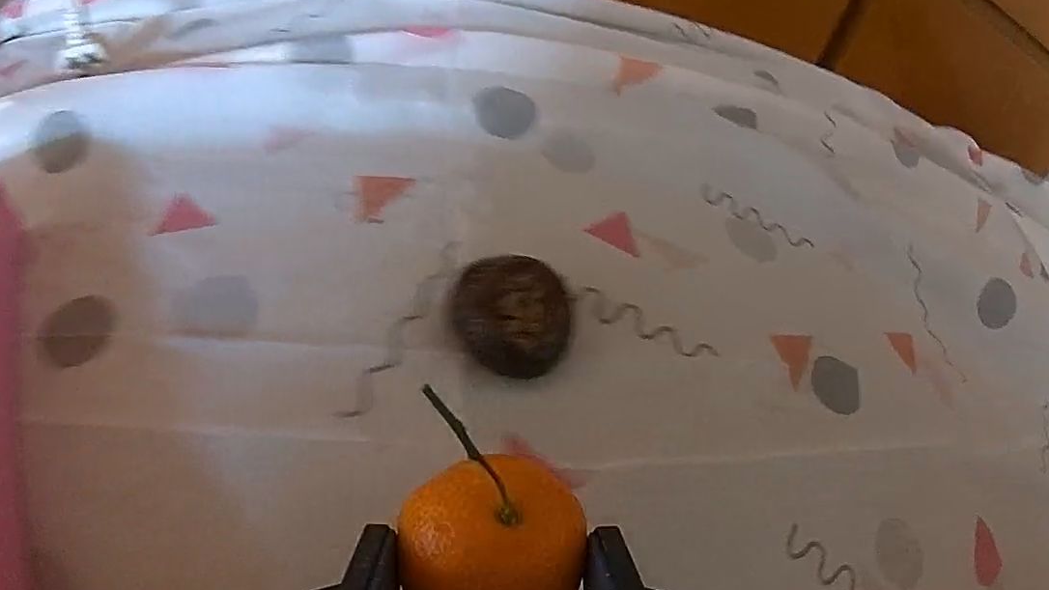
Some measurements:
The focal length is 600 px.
Q: Pushing a blind up over this picture from the bottom, which disappears first: the orange mandarin located at <492, 563> or the dark brown wrinkled round fruit located at <516, 331>?
A: The orange mandarin
Q: In a camera coordinate system whose z axis points into the scene, would the orange mandarin located at <492, 563> sit at a lower z than the dark brown wrinkled round fruit located at <516, 331>?
A: Yes
Q: The patterned cloth located at <736, 389> gets reached by a sideways scan starting at the image centre if the scan goes which way, left or right?
A: Right
